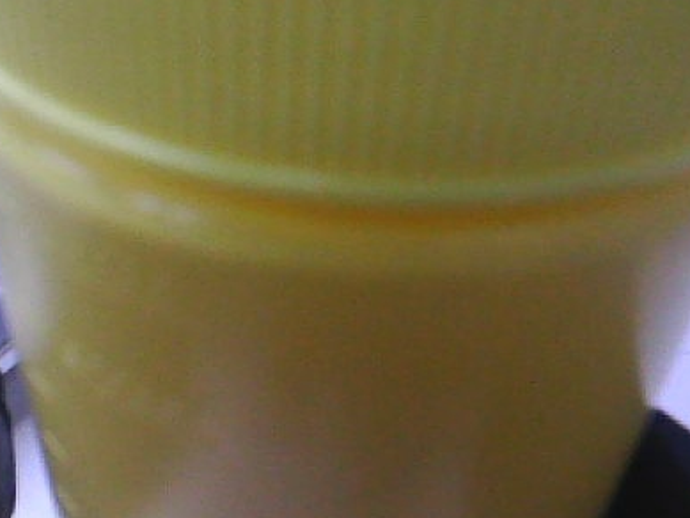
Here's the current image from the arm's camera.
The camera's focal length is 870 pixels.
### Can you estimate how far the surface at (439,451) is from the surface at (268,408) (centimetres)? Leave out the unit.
1.5

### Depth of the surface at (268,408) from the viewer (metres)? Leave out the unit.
0.073

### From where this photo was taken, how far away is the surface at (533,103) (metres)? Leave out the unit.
0.070

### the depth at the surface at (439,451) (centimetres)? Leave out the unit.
7.7

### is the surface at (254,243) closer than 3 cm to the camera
no

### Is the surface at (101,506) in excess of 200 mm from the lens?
no

